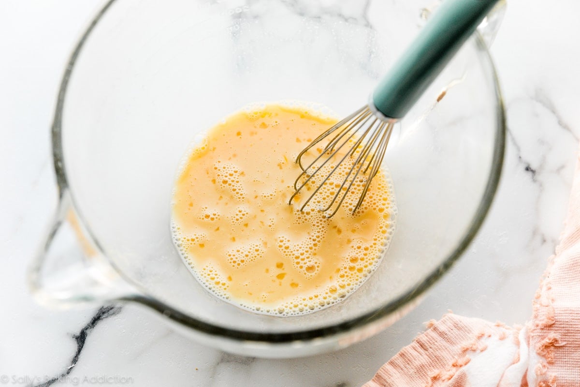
Check whether the width of the yellow liquid is under 10 in.
Answer: yes
Quick one: depth of the yellow liquid? Use a full sentence.
Answer: The yellow liquid sits 19.1 in from the camera.
